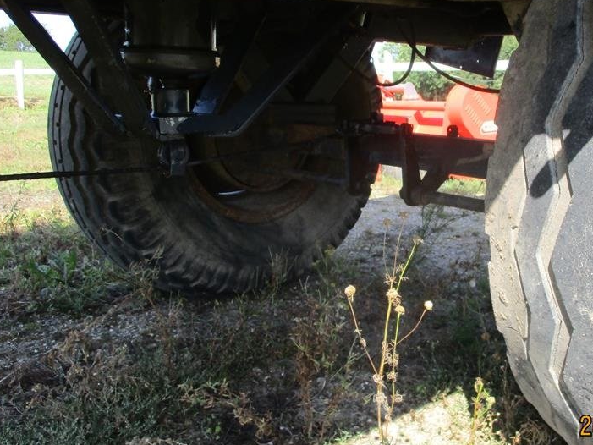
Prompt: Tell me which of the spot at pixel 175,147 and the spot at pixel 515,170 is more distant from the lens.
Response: the spot at pixel 175,147

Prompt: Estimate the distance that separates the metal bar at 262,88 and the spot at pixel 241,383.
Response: 75 cm

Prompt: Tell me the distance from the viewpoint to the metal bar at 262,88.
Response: 256 cm

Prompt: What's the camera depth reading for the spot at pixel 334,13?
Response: 266 cm

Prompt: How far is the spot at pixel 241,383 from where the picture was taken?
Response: 268 cm

